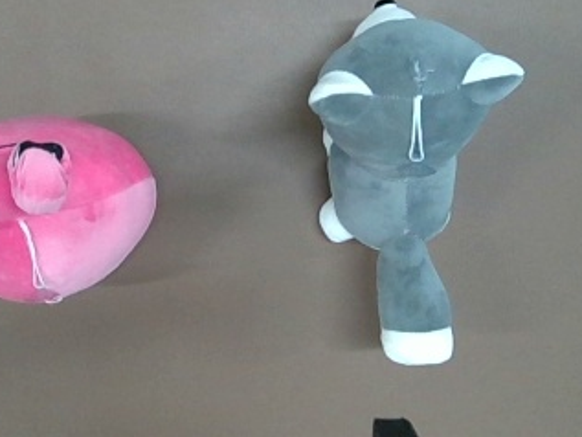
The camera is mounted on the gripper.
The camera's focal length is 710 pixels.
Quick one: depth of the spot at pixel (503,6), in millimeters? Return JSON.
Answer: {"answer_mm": 623}
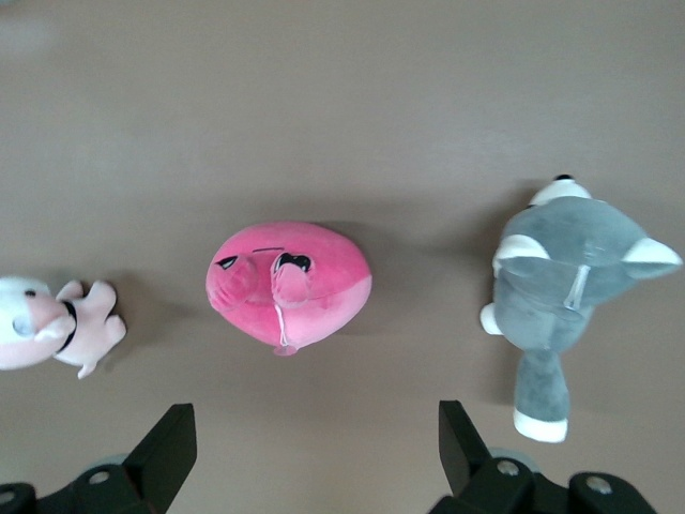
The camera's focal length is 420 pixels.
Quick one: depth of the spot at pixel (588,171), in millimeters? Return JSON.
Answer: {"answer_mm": 473}
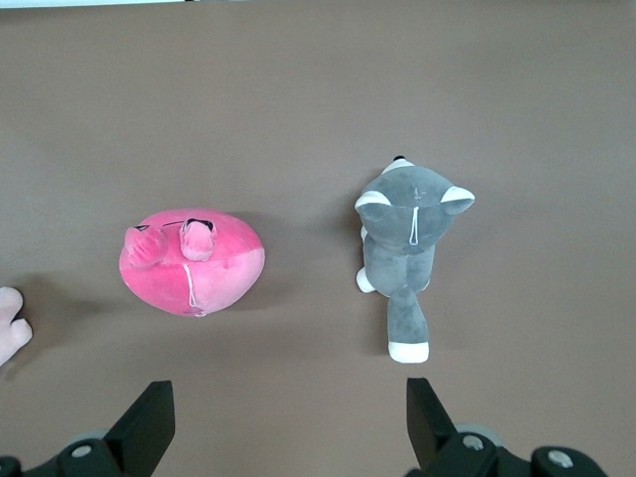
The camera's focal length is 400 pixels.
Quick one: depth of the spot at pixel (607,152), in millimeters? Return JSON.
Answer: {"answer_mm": 620}
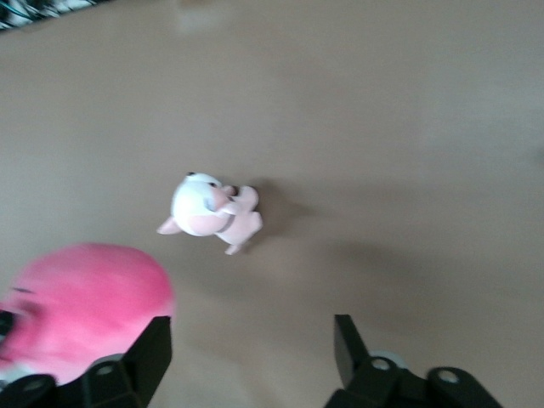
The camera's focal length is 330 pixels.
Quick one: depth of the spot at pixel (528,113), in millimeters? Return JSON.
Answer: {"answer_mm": 453}
